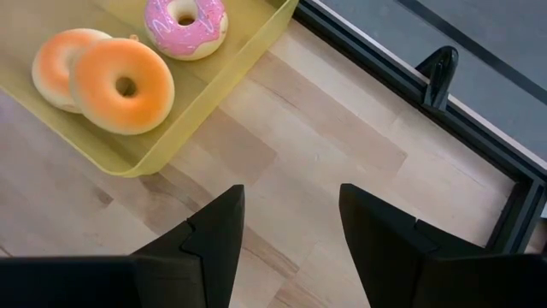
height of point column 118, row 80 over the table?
It's 46 millimeters up.
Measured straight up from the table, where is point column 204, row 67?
It's 0 millimeters up.
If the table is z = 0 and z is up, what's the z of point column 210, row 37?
Its height is 30 millimeters.
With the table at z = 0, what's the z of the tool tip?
The tips are 167 millimeters up.
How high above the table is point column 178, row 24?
It's 31 millimeters up.
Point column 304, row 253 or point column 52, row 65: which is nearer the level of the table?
Point column 304, row 253 is lower.
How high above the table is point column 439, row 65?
It's 24 millimeters up.
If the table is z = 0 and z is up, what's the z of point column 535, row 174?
It's 16 millimeters up.
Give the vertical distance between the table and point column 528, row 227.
It's 18 millimeters up.
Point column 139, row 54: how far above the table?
Its height is 52 millimeters.
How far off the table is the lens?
The camera is at 276 millimeters.
